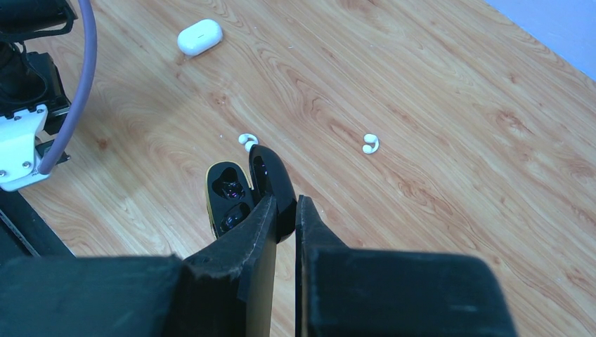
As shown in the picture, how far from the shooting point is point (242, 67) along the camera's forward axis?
1.475 ft

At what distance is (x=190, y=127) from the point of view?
0.423 metres

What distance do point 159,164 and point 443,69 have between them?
0.442m

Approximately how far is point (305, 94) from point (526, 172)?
0.335m

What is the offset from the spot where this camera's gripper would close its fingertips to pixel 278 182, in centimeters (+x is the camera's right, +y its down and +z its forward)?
(-0.2, -1.1, -0.6)

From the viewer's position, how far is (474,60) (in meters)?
0.469

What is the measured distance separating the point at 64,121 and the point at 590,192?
0.678 metres

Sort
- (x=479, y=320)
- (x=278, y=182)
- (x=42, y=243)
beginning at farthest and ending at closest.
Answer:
(x=42, y=243) > (x=278, y=182) > (x=479, y=320)

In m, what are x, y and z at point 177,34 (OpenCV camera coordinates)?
(-0.180, -0.202, 0.459)

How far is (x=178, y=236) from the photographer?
386 mm

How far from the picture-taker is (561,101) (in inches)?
17.99

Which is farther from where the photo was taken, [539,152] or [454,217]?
[539,152]

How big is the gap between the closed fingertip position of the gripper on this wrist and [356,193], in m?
0.275

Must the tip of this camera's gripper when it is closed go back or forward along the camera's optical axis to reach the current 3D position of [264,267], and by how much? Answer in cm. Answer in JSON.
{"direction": "back", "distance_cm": 4.5}

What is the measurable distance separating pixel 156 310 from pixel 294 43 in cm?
47.6

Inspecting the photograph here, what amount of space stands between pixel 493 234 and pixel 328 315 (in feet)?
1.521

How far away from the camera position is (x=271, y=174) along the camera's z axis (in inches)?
5.67

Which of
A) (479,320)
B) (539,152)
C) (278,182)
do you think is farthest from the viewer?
(539,152)

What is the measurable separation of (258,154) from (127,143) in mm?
337

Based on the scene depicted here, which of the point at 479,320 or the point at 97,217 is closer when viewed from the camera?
the point at 479,320

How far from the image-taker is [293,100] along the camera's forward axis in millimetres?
440

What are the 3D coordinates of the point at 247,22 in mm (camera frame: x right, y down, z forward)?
(-74, -226, 470)

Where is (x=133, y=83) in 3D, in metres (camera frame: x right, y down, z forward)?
(-0.234, -0.122, 0.436)

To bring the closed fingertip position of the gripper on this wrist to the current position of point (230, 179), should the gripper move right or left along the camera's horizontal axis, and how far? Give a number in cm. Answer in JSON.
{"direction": "left", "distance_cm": 2.8}

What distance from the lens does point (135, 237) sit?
1.257 feet

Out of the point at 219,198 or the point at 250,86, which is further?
the point at 250,86

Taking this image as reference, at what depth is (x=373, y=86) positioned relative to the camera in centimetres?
45.0
